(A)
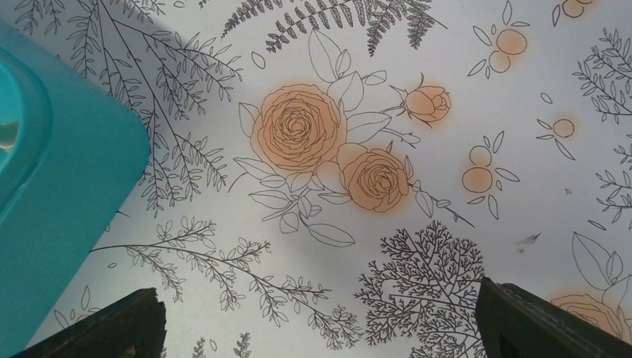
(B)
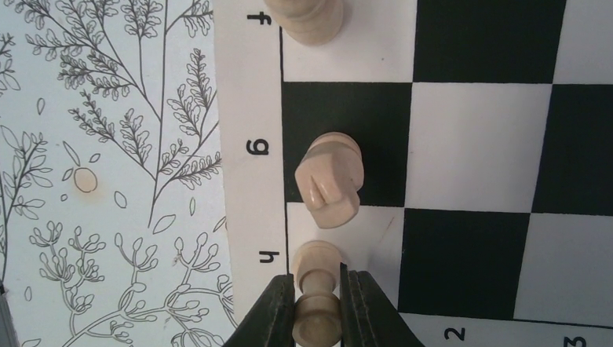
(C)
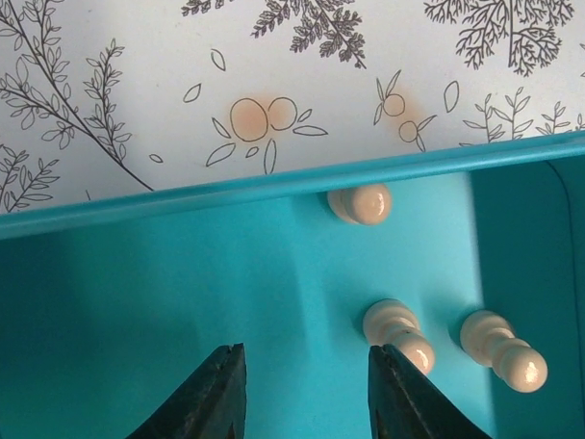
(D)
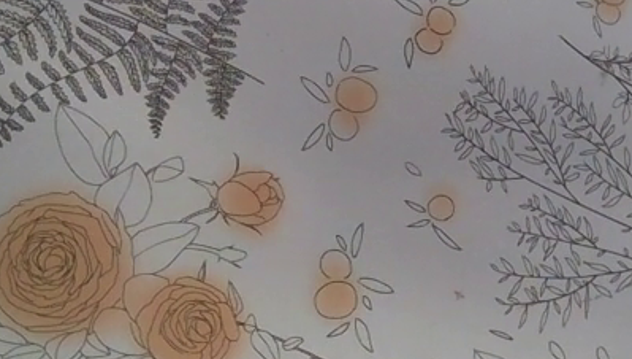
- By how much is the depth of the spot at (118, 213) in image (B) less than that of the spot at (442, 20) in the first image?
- 2.9 cm.
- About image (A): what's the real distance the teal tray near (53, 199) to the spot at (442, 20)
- 16.7 cm.
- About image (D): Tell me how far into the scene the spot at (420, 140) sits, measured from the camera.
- 21.0 cm.
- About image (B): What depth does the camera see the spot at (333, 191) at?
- 6.6 cm.
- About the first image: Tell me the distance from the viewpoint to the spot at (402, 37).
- 15.0 cm.
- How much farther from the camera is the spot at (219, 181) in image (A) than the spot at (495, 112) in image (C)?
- 2.7 cm.
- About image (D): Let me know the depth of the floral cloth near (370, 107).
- 20.8 cm.
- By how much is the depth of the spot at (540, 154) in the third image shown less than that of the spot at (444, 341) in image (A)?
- 7.1 cm.
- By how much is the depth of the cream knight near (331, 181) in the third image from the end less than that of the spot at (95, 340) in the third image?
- 6.2 cm.
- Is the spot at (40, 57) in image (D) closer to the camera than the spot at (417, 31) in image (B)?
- No.
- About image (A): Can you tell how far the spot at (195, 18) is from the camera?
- 15.7 cm.
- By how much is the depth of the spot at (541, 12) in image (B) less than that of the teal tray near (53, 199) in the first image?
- 3.1 cm.
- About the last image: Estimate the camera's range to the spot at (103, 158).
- 19.6 cm.
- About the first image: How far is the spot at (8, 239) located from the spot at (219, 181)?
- 7.3 cm.
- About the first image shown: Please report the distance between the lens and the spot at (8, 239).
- 10.8 cm.
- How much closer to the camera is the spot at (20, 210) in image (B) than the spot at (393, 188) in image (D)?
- 8.1 cm.
